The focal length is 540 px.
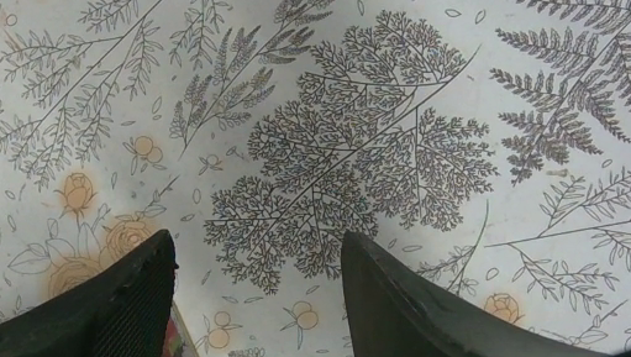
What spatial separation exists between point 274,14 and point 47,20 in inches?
4.69

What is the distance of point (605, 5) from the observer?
25.0 cm

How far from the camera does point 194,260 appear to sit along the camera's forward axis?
0.892ft

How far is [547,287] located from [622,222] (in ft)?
0.146

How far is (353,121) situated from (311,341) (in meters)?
0.113

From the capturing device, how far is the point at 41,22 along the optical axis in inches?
10.39

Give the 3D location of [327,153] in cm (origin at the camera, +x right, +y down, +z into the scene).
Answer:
(0.5, -1.2, 26.3)

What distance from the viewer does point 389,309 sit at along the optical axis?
0.317 feet

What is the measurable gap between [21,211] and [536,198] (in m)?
0.262

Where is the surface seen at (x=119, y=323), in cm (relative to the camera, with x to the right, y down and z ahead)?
(-3.3, 2.5, 8.8)

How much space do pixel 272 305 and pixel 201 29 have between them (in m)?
0.144

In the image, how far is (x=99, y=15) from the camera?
262mm

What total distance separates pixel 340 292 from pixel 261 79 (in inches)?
4.43

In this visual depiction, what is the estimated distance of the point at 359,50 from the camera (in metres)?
0.257

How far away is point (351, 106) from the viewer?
26.0 centimetres

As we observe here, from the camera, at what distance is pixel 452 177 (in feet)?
0.857

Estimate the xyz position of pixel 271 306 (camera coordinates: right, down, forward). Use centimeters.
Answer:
(-2.3, 6.6, 27.2)

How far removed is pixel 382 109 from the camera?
0.260m
